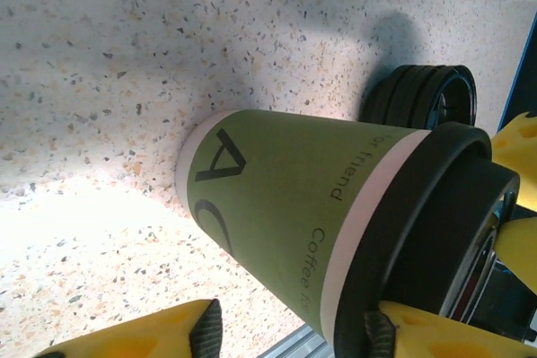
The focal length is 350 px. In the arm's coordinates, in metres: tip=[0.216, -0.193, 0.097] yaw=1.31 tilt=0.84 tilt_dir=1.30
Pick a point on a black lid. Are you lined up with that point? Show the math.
Black lid: pixel (431, 242)
Going straight down, the gripper lands at: (132, 203)
Offset right in the image ≈ 0.026 m
Offset up in the image ≈ 0.022 m (measured parallel to the ground, though from here the point appears below the landing spot)
Image right, in the arm's axes = (cos(yaw), sin(yaw)) = (cos(1.31), sin(1.31)) = (0.258, 0.966)
Image up, in the arm's axes = (-sin(yaw), cos(yaw)) = (-0.966, 0.258)
Move = offset right × image right + offset up × image up = 0.026 × (0.258, 0.966) + 0.022 × (-0.966, 0.258) = (-0.015, 0.031) m
Target = tip + move = (0.216, -0.193) + (-0.015, 0.031) = (0.201, -0.162) m
Length of the move = √((-0.015)² + 0.031²) = 0.034 m
Lined up (within 0.02 m)? 0.034 ≥ 0.02, so no
